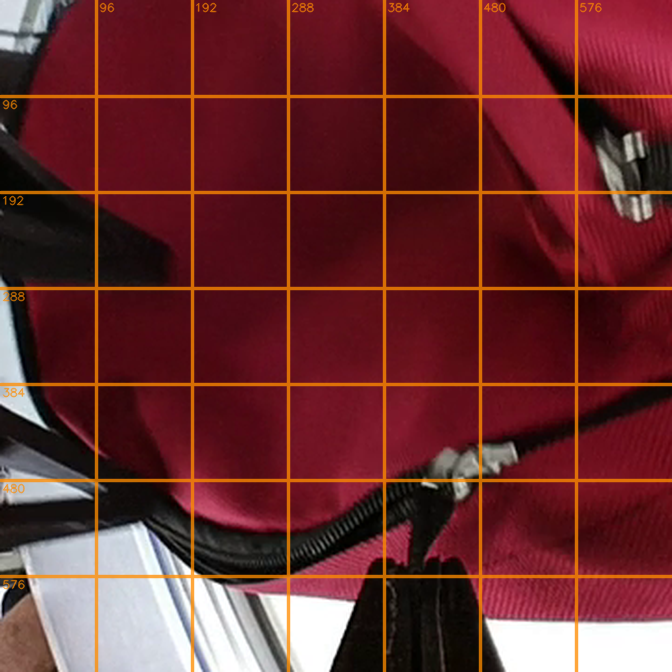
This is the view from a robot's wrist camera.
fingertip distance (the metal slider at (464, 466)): 3.0 cm
